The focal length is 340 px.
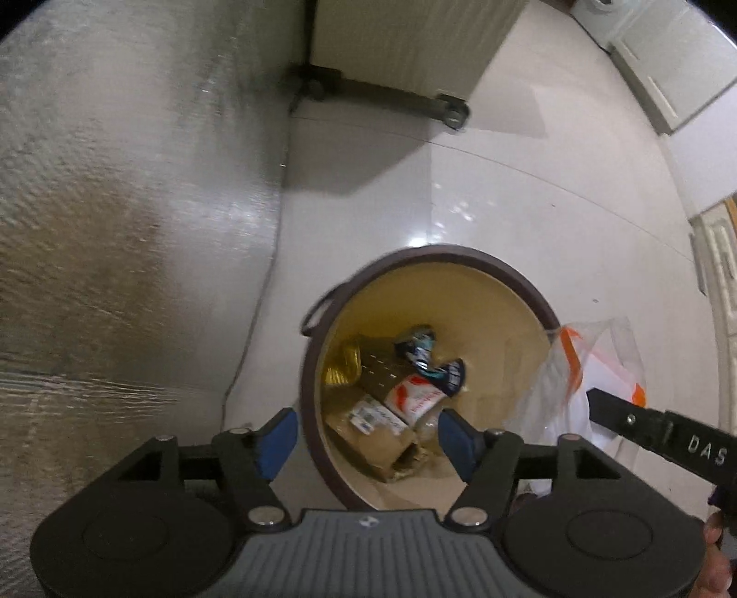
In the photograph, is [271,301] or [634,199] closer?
[271,301]

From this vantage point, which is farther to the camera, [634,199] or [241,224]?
[634,199]

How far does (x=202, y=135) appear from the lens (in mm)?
185

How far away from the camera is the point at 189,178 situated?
0.186 meters

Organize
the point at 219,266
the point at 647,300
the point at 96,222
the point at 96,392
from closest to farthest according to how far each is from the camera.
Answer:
1. the point at 96,222
2. the point at 96,392
3. the point at 219,266
4. the point at 647,300

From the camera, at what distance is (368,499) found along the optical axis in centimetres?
24.6

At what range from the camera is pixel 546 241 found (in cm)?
63.0

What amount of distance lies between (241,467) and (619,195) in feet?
3.653

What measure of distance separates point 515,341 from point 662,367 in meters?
0.692

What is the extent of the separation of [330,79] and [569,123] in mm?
743

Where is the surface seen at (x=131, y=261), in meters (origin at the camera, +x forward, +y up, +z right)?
(0.141, 0.038, -0.119)

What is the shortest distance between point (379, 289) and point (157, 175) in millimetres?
202

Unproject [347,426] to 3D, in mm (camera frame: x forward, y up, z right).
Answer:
(407, -108, -24)

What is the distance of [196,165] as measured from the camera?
191 millimetres

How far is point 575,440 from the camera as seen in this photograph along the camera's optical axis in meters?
0.088

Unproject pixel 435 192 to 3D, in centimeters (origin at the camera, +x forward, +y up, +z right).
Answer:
(59.7, 27.1, 12.9)

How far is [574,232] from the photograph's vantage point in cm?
65.6

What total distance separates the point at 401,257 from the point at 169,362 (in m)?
0.198

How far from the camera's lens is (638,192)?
2.563 ft

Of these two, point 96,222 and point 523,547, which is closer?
point 523,547

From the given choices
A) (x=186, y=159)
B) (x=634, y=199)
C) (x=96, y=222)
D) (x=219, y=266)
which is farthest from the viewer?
(x=634, y=199)

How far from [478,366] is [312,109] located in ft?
1.922

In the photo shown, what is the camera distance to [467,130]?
0.656 metres
